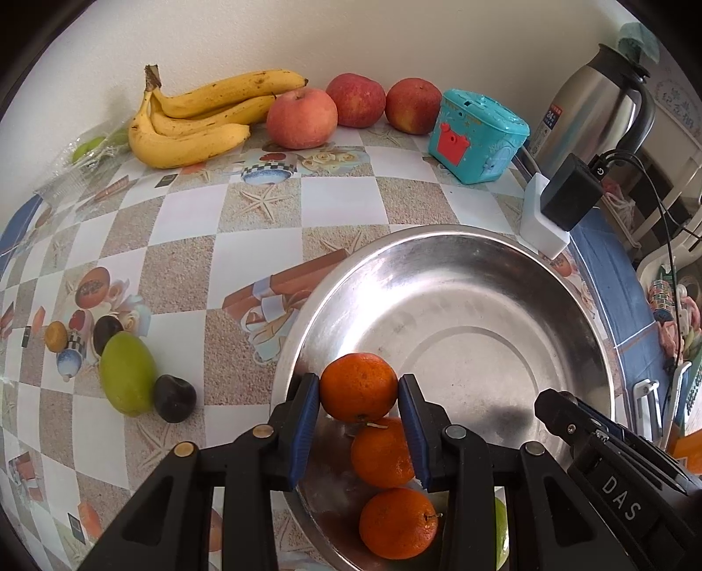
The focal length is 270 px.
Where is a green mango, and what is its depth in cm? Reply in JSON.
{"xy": [127, 365], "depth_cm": 10.6}
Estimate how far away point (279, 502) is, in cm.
11.7
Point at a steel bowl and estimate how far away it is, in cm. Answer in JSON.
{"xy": [459, 308], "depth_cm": 18.0}
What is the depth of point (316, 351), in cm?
13.5
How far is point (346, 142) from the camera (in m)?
0.26
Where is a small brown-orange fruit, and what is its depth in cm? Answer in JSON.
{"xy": [356, 385], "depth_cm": 11.0}
